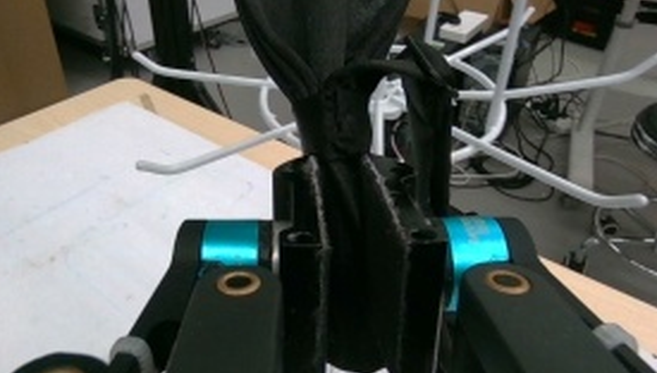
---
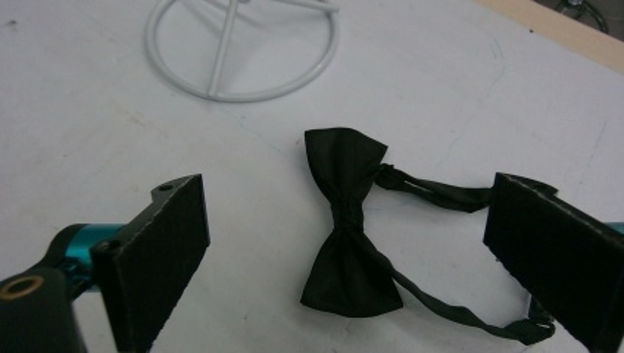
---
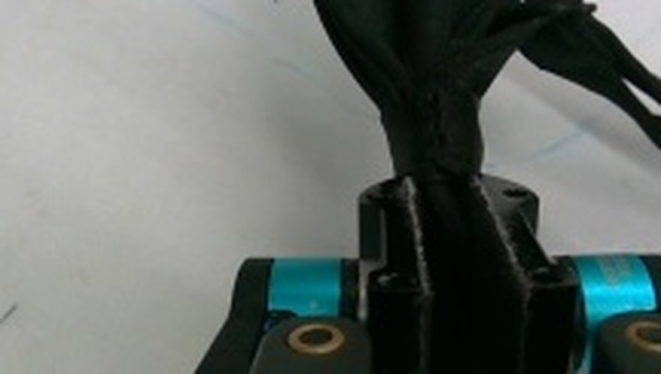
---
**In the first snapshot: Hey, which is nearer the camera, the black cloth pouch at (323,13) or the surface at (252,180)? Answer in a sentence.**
The black cloth pouch at (323,13) is closer.

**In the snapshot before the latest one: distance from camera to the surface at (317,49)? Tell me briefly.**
Maybe 225 mm.

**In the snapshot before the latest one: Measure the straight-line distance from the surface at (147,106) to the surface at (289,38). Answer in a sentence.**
That's roughly 106 mm.

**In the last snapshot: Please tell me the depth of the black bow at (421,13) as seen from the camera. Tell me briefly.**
Roughly 91 mm.

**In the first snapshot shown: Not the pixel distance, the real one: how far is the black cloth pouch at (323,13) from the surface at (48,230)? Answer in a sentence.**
They're about 431 mm apart.

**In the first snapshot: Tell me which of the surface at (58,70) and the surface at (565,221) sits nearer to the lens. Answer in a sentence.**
The surface at (565,221) is nearer the lens.

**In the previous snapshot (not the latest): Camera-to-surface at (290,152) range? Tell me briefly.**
Roughly 188 mm from the viewpoint.

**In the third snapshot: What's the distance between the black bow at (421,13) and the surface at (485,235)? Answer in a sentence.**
The distance is about 32 mm.

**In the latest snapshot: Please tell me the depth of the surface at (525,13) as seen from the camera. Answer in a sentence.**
The surface at (525,13) sits about 93 mm away.

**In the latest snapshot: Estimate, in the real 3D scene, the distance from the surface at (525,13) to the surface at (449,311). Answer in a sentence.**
My estimate is 44 mm.

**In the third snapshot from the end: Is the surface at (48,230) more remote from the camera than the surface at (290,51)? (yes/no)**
Yes.

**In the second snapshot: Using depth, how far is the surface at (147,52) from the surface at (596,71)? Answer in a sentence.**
They're about 315 mm apart.

